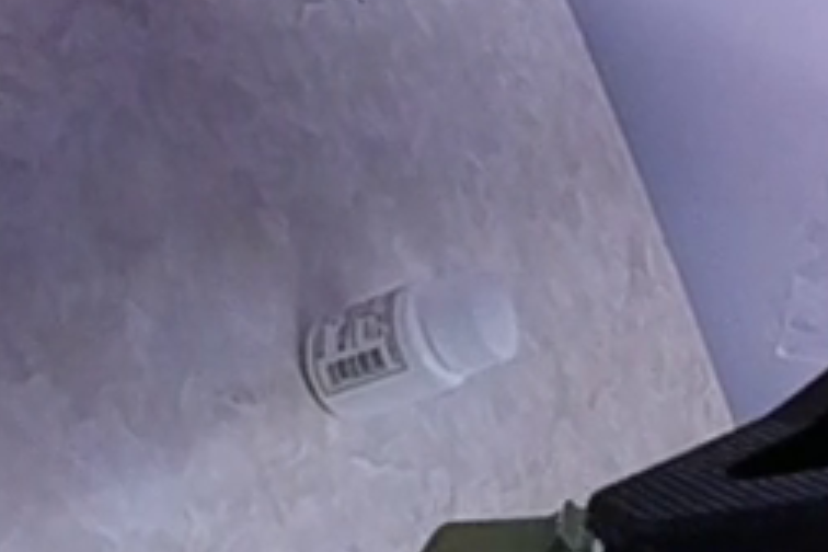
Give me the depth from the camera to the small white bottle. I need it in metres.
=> about 0.332 metres
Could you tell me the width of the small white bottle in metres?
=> about 0.033 metres
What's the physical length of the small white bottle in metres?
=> about 0.066 metres
